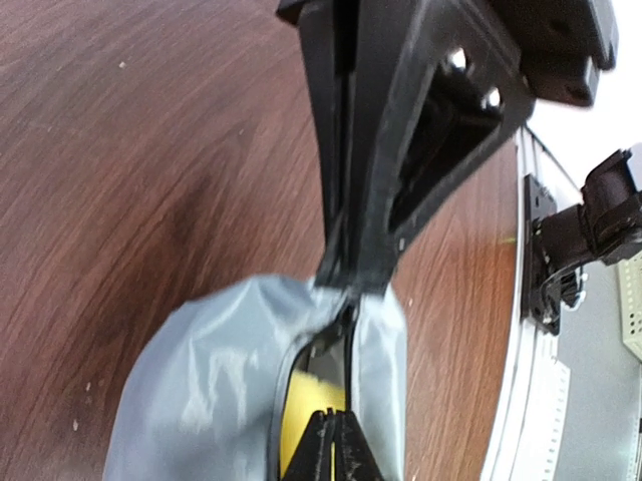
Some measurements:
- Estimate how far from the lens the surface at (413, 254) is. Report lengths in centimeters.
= 24.6
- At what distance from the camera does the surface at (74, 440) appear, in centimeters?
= 11.5
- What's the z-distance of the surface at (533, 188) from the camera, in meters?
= 0.361
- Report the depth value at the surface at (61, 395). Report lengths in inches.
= 4.7
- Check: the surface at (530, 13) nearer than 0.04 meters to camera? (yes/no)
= no
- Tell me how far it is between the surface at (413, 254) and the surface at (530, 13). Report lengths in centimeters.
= 19.8
